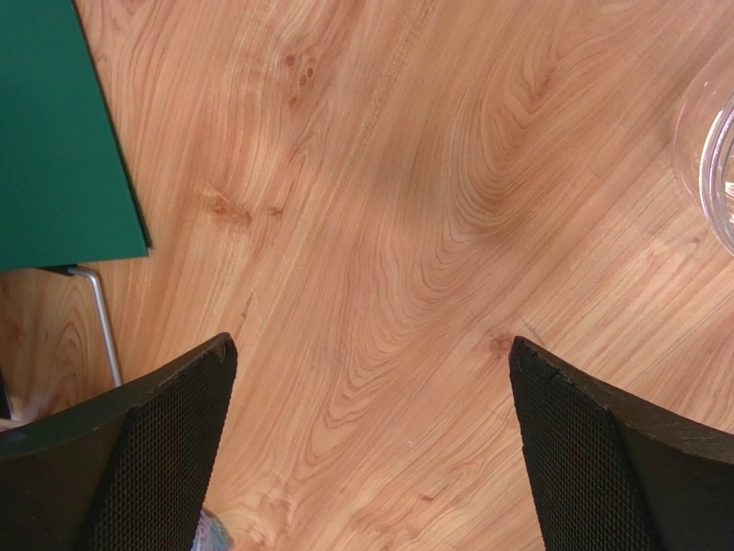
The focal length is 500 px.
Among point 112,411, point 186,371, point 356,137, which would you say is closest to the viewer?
point 112,411

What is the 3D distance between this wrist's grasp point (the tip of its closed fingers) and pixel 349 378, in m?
0.163

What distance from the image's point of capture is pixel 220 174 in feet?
0.913

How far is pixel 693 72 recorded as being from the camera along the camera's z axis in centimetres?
18.7

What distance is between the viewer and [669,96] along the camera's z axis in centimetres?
19.3

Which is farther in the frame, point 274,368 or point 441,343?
point 274,368

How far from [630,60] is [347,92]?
121 mm

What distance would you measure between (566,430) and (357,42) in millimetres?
190

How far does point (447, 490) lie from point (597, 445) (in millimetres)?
252

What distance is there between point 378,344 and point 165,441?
196 mm

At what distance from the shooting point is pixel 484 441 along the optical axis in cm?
29.1

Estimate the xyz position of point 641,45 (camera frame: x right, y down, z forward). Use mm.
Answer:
(106, -89, 189)

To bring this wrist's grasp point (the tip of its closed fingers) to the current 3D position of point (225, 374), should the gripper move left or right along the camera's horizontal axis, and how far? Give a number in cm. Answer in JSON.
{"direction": "left", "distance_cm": 4.1}

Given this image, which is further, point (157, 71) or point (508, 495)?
point (508, 495)

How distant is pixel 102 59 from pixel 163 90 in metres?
0.041

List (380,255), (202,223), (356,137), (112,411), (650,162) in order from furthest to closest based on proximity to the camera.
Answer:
(202,223) > (380,255) > (356,137) > (650,162) > (112,411)

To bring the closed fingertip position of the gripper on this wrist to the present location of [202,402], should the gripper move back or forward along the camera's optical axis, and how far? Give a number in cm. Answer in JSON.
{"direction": "back", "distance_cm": 2.9}

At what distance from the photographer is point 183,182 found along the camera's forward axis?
0.951 ft

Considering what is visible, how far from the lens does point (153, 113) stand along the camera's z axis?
10.94 inches

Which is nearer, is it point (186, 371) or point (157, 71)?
point (186, 371)

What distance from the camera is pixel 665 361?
0.770 ft

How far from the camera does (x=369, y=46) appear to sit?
22.4 centimetres

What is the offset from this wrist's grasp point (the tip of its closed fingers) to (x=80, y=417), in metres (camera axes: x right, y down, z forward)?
(-0.050, 0.004, -0.065)

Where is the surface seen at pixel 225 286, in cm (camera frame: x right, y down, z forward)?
(-8.8, 0.7, 31.0)

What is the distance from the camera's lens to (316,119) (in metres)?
0.247

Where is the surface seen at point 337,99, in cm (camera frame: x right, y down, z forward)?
(-1.4, -8.4, 23.9)

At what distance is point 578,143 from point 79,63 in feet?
0.871
